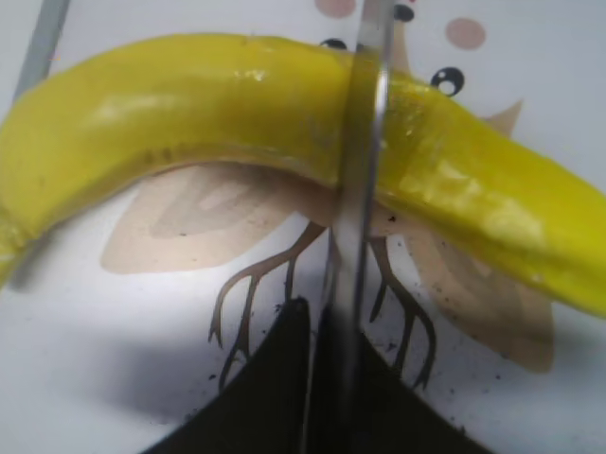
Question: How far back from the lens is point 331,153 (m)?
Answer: 0.104 m

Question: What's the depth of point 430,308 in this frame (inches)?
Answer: 5.3 in

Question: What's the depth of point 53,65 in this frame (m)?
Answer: 0.132 m

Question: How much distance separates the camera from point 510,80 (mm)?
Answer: 136 mm

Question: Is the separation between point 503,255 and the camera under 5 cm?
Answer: no

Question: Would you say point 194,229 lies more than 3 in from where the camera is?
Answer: yes

